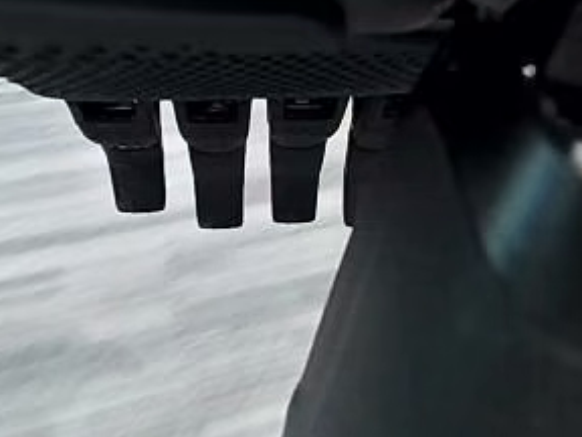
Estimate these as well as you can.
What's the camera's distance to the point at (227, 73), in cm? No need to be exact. approx. 8 centimeters
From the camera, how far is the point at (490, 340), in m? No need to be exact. approx. 0.06 meters
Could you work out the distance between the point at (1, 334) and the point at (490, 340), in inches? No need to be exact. approx. 27 inches
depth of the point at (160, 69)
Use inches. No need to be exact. approx. 3 inches
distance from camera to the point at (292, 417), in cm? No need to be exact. approx. 11 centimeters
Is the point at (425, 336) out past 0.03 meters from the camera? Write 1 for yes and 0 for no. 1
